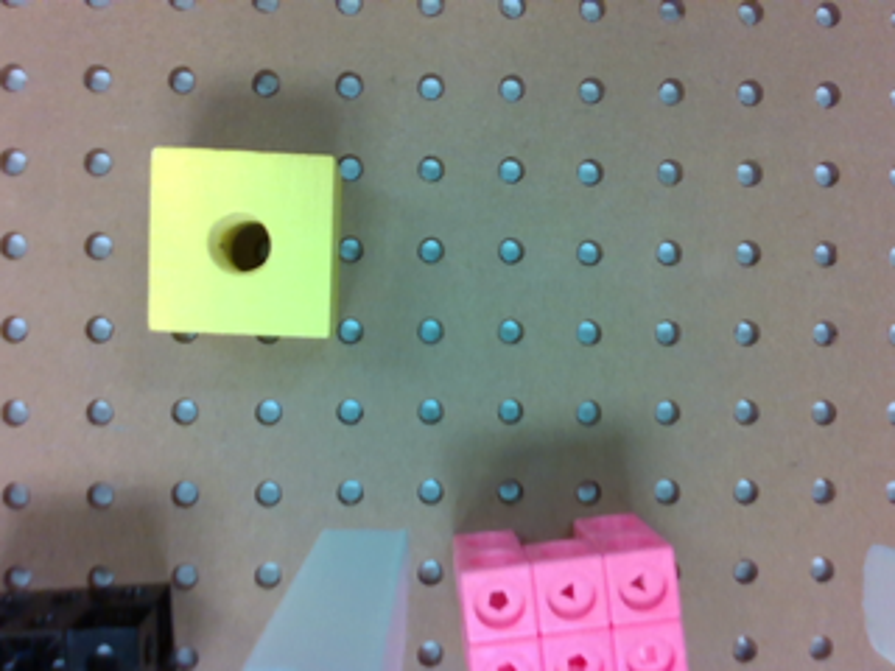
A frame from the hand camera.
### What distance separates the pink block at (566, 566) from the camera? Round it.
0.23 meters.

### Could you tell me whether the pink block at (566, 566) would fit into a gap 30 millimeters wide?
Yes.

